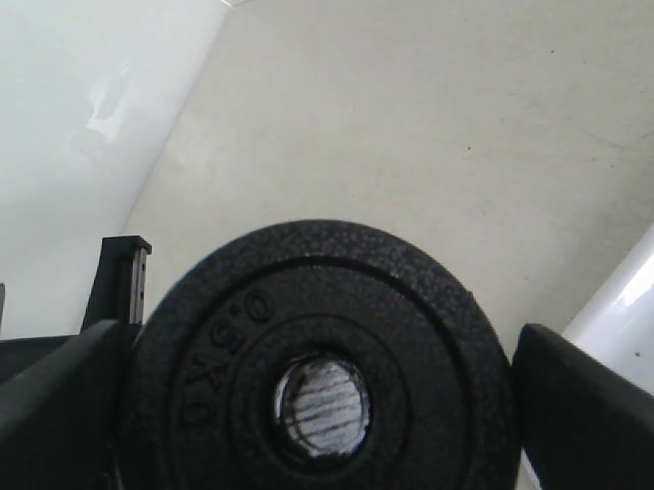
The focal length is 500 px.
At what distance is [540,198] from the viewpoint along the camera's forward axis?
9.91 inches

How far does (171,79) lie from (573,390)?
2.743 ft

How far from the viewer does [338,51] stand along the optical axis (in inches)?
19.63

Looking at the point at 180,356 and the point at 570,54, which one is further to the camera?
the point at 570,54

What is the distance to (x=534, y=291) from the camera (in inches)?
9.26

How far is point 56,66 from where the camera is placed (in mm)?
720

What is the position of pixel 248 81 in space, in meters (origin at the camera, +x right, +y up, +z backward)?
(-0.103, 0.192, -0.683)

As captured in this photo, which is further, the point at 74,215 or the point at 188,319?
the point at 74,215

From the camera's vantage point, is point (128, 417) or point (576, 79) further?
point (576, 79)

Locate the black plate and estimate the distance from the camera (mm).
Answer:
(336, 296), 92 mm

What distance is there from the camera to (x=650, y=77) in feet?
0.754

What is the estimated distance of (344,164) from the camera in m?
0.407

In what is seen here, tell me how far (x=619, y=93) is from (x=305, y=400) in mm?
229

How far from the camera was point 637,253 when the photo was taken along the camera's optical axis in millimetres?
198

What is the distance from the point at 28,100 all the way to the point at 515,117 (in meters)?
0.689

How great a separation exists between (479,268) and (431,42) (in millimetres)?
196

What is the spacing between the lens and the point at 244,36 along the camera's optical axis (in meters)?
0.775

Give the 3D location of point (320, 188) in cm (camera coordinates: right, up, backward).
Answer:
(-0.4, 2.9, -42.5)
